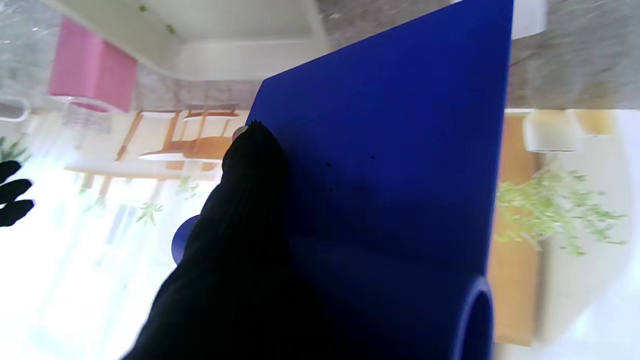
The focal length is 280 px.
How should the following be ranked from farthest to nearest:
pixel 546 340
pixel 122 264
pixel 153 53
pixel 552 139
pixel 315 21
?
pixel 122 264 > pixel 552 139 > pixel 546 340 > pixel 153 53 > pixel 315 21

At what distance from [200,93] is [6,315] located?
27.40 inches

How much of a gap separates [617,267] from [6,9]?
830 mm

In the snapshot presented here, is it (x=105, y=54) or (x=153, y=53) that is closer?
(x=105, y=54)

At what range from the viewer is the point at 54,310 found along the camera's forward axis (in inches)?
22.58

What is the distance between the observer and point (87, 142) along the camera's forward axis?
2.411 feet

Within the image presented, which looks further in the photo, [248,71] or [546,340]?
[546,340]

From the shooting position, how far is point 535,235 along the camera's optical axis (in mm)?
401

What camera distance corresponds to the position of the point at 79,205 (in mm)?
686

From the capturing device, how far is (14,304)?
612 mm

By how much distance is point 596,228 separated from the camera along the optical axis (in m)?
0.390

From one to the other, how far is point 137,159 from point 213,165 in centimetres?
25.8

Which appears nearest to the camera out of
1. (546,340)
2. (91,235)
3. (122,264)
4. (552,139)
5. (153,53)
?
(153,53)

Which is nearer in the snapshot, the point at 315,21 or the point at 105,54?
the point at 315,21

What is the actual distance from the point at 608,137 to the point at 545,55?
0.726 ft

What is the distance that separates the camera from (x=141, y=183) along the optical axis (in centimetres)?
64.5

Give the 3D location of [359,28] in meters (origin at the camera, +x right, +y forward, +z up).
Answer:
(0.042, 0.302, 0.161)

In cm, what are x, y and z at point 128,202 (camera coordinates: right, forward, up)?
(-44.8, 63.7, -5.2)

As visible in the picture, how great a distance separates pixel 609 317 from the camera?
373mm

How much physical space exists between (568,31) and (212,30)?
1.205 feet

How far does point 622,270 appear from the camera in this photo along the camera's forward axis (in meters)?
0.377

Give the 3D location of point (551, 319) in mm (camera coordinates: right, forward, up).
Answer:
(312, 384, -189)

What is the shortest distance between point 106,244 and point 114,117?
1.171 ft
